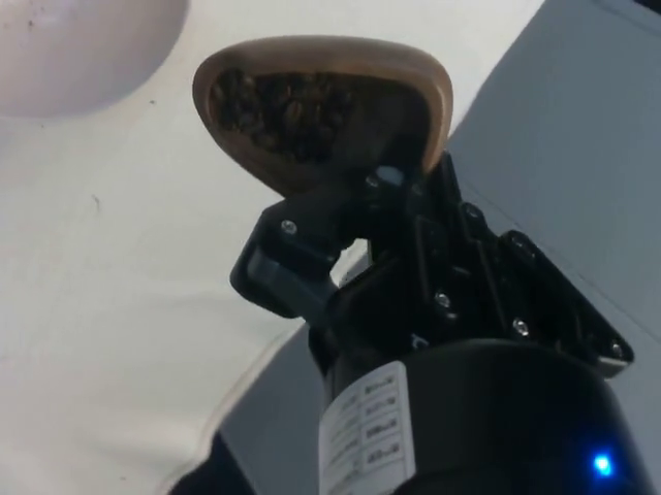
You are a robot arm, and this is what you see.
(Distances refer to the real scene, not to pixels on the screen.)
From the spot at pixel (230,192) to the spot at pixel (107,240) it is four inches.
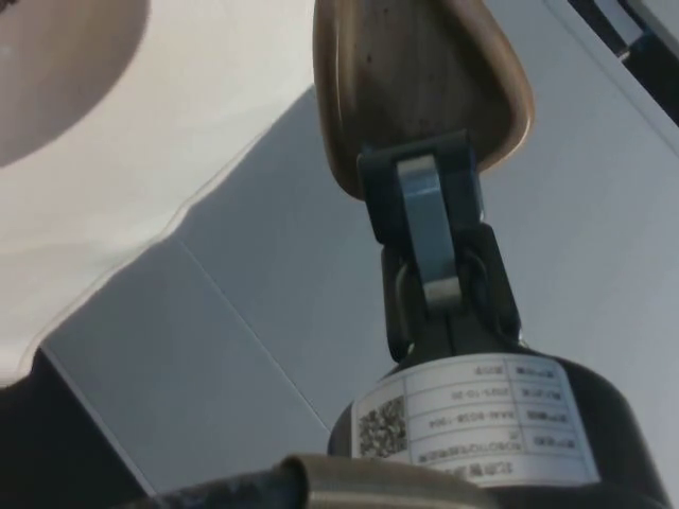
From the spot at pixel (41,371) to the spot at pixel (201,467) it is sixteen inches.
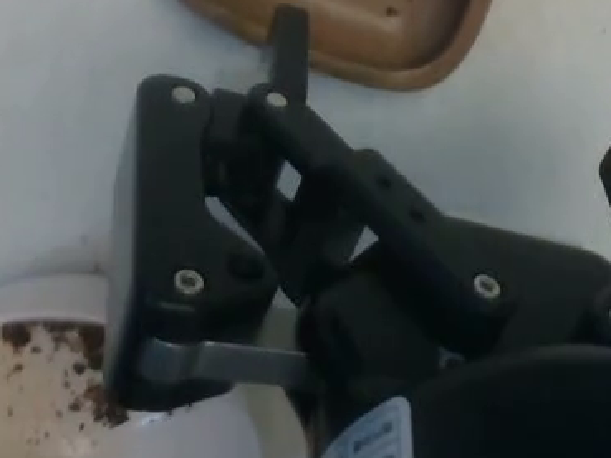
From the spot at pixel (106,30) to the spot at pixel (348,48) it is three inches.
